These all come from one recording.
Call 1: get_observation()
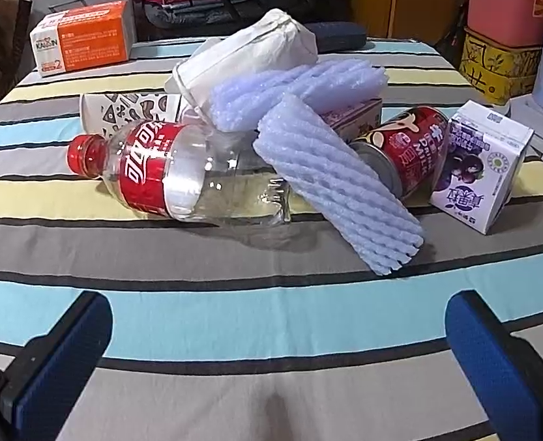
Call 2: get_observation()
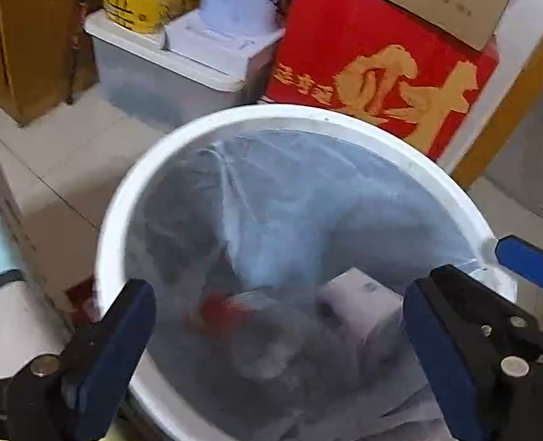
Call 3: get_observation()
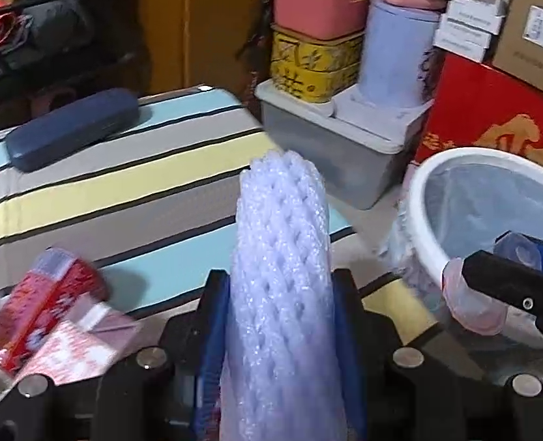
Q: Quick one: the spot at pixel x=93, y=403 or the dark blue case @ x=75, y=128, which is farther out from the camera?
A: the dark blue case @ x=75, y=128
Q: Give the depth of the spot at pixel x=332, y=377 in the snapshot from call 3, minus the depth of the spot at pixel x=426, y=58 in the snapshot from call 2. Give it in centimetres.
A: -53.1 cm
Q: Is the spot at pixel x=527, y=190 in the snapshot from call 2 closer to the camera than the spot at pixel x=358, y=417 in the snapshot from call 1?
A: no
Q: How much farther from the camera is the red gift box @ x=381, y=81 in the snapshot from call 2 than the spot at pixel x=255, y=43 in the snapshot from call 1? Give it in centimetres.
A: 47.6 cm
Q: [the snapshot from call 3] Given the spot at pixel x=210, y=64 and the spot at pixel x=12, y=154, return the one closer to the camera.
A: the spot at pixel x=12, y=154
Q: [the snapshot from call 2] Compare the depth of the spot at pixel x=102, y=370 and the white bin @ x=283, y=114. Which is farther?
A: the white bin @ x=283, y=114
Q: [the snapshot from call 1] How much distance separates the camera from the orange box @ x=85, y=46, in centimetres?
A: 43.0 cm
